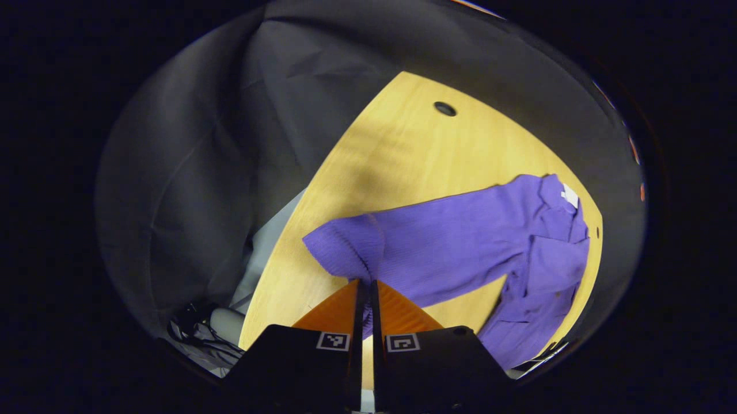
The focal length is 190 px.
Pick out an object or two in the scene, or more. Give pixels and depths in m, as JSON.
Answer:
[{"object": "sleeve", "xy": [403, 247], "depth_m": 0.216}]

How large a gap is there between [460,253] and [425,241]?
0.195 feet

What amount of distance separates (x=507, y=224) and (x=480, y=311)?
17.0cm

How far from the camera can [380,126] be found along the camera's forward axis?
28.1 cm

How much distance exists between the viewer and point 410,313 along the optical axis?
0.298 ft

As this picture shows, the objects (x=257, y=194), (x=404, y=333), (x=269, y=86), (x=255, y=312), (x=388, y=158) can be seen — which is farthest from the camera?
(x=257, y=194)

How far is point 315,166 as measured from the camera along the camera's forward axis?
0.907m

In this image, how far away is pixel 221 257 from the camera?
0.513 meters

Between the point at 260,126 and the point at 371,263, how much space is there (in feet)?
2.250

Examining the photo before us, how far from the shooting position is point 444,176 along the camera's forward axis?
0.265 meters

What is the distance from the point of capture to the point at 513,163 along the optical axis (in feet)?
0.977

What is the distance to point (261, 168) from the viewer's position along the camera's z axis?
2.196 ft

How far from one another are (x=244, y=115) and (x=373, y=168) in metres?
0.537

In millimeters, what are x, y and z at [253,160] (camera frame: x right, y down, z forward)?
(-451, -229, 599)

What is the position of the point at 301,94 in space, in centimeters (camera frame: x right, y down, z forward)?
(-22.1, -44.8, 46.6)

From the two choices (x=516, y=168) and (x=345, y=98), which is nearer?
(x=516, y=168)

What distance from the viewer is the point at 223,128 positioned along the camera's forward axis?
0.364 m

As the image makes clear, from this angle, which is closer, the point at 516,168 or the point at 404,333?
the point at 404,333
